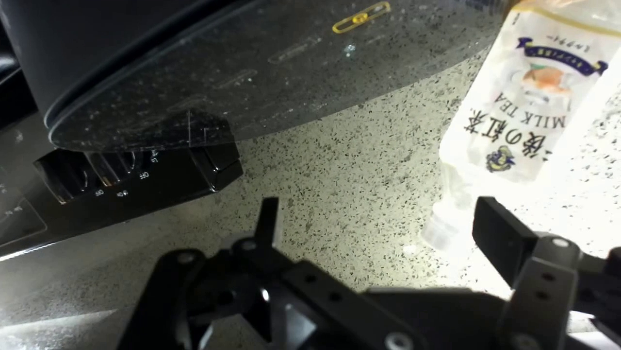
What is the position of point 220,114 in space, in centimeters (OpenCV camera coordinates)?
(-5.9, -3.9, 22.9)

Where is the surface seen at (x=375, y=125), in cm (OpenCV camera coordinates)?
(6.8, -5.4, 38.3)

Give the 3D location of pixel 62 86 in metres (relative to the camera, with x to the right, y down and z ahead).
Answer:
(-0.112, -0.040, 0.159)

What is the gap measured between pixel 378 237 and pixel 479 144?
23.7cm

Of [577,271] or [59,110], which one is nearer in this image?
[577,271]

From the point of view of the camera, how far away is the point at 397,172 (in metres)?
0.384

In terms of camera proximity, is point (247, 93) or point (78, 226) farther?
point (78, 226)

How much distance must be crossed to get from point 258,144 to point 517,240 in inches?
13.85

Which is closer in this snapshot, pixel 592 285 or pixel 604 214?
pixel 592 285

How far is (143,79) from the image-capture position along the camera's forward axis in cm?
14.5

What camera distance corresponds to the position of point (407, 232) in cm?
39.2

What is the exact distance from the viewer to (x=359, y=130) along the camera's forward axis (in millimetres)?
391

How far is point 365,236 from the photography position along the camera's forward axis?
0.412 metres

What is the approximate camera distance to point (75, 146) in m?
0.201

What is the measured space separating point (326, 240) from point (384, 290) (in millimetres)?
334

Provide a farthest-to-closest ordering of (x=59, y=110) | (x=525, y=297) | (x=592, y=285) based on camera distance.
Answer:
(x=59, y=110)
(x=592, y=285)
(x=525, y=297)

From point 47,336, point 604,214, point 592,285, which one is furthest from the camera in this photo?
point 47,336

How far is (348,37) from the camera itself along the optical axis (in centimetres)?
15.9

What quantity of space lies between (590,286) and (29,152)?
19.35 inches

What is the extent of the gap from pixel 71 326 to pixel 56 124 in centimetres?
67.9

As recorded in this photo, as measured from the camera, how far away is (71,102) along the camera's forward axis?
159 millimetres

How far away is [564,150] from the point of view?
0.175 meters

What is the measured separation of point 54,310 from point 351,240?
635 millimetres
